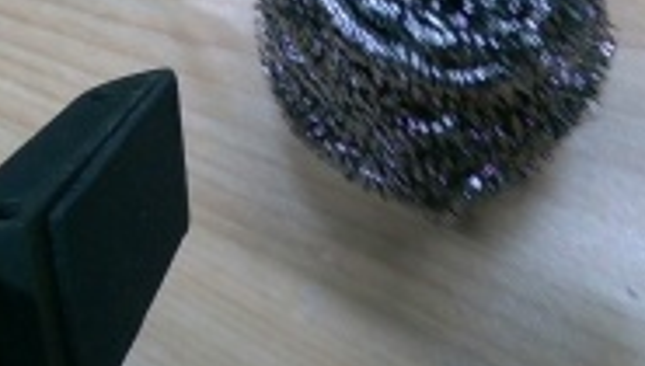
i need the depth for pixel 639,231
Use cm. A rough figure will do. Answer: 13 centimetres
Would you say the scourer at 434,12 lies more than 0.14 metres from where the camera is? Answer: no
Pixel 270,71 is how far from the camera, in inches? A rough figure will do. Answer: 5 inches
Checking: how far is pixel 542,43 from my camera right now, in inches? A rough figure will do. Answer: 4 inches
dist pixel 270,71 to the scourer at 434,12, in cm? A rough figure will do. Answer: 4 centimetres
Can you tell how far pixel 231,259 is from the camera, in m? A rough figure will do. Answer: 0.14 metres
